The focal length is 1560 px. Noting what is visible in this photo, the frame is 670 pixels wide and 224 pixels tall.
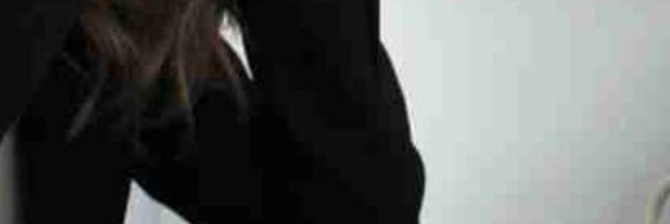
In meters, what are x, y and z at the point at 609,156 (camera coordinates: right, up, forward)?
(0.39, -0.06, 2.20)

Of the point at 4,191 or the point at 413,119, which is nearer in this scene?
the point at 4,191

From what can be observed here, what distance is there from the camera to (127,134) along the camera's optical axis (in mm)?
1140

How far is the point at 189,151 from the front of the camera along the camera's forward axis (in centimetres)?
119

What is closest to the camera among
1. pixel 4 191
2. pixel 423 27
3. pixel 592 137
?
pixel 4 191

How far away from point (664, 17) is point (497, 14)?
0.48m

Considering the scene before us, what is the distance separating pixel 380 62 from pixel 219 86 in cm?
12

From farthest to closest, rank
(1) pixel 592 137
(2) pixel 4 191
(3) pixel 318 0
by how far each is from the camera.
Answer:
(1) pixel 592 137 → (3) pixel 318 0 → (2) pixel 4 191

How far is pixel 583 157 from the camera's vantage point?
2.13 metres

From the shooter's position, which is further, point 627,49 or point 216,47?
point 627,49

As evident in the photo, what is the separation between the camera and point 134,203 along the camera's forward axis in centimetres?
139

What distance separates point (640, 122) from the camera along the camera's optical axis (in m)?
2.29

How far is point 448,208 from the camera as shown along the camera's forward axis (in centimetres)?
184

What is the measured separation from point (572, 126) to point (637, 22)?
0.73 feet

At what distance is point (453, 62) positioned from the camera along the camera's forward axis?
5.94 ft

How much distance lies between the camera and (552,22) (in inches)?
79.7

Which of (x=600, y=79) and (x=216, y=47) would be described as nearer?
(x=216, y=47)

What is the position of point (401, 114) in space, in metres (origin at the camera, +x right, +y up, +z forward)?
(0.05, 0.00, 1.18)

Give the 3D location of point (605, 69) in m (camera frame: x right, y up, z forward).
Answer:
(0.38, 0.06, 2.16)

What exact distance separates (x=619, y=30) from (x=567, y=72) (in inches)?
6.3

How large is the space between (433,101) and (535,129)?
27cm

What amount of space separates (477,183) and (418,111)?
17 centimetres

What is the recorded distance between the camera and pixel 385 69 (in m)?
1.16
